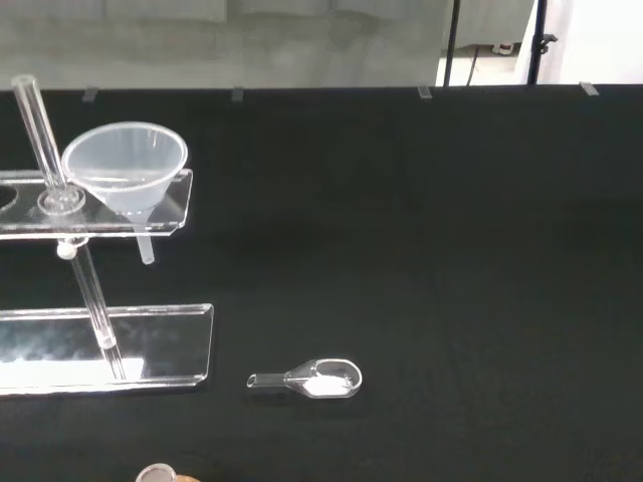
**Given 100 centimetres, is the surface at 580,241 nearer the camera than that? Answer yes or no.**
yes

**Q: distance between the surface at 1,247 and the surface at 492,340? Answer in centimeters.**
approx. 56.2 centimetres

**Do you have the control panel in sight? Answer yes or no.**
no

